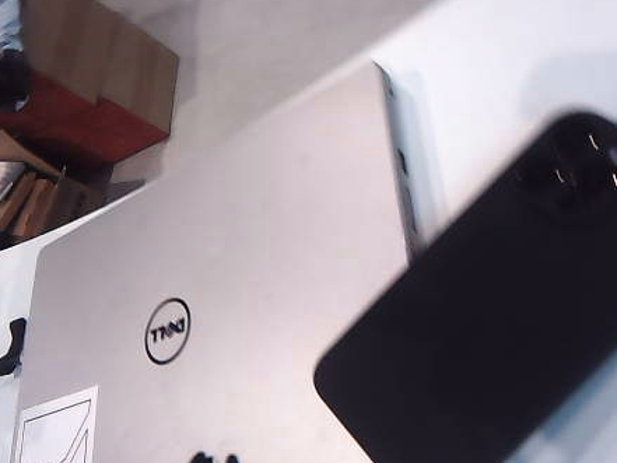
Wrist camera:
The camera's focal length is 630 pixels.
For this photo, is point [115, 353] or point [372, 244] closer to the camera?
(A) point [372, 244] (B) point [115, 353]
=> A
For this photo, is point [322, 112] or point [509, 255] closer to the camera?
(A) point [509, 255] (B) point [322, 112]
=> A
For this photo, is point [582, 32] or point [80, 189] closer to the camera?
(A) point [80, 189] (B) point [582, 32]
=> B
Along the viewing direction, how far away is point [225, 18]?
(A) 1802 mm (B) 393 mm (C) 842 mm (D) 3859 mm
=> A
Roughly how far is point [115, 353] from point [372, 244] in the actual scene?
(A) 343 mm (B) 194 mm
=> B
